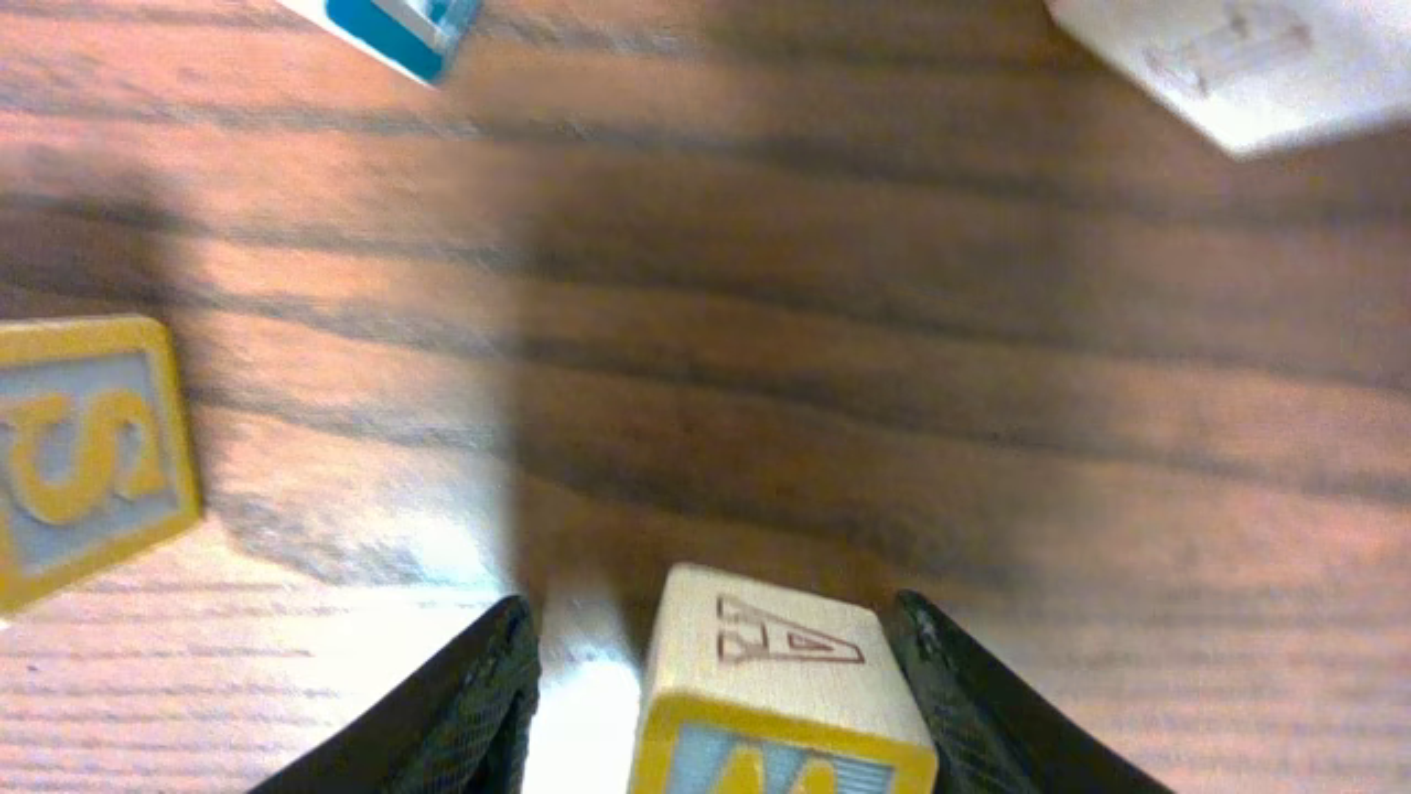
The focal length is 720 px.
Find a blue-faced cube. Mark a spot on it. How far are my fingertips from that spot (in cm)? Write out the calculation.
Where the fingertips would meet: pixel (697, 656), depth ≈ 9.5 cm
Blue-faced cube: pixel (95, 448), depth ≈ 8.3 cm
Forward = object depth - fingertip depth = 8.3 - 9.5 = -1.2 cm
Right of the fingertips ≈ -7.1 cm
Down from the fingertips ≈ -2.8 cm
Distance = √(forward² + right² + down²) = √((-1.2)² + (-7.1)² + (-2.8)²) = 7.7 cm
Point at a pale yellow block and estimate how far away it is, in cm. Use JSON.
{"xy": [777, 691], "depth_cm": 7.8}
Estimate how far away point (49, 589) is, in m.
0.08
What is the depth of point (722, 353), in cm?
9.5
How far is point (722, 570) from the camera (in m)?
0.10
